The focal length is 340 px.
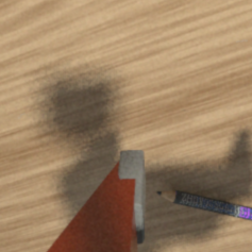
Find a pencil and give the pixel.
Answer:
(229, 208)

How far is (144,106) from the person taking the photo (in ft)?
0.76

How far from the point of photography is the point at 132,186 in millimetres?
119

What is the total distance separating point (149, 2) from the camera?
18.7 centimetres

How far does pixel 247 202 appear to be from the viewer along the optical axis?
0.924 feet

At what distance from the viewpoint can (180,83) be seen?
0.713ft

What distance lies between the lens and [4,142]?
0.845ft
